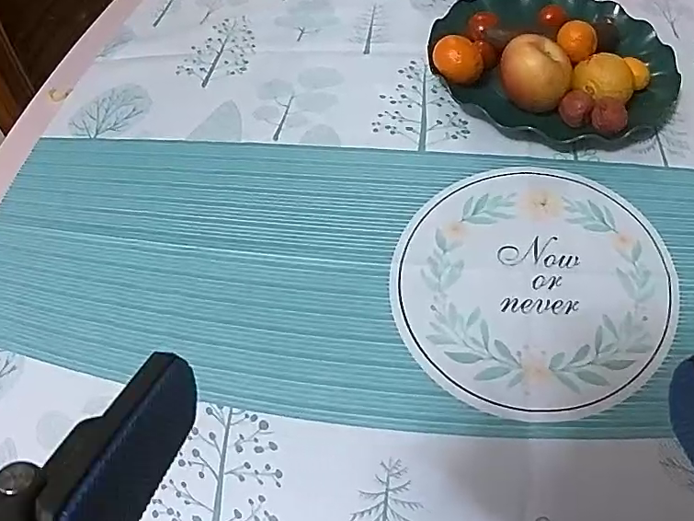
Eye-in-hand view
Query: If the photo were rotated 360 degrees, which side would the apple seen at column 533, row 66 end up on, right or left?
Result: right
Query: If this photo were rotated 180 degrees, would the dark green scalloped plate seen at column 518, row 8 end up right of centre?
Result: no
